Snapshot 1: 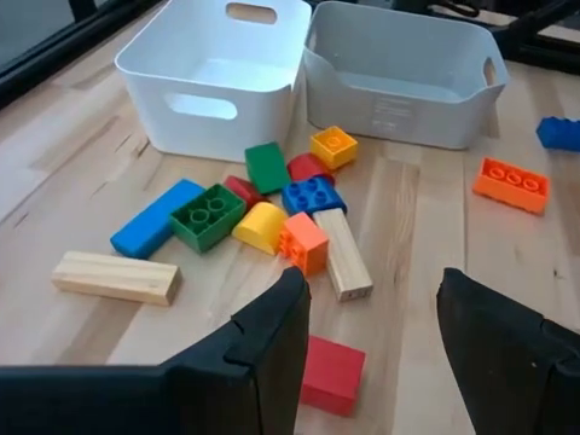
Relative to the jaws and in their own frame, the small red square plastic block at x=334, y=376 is 0.012 m left, 0.099 m down and 0.078 m forward.
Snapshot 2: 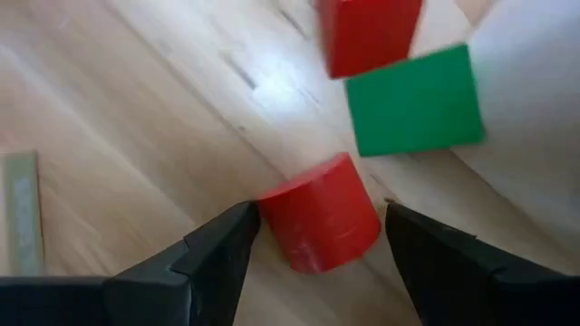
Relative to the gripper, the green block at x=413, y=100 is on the right.
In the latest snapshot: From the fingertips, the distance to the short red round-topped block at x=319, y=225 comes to 0.017 m.
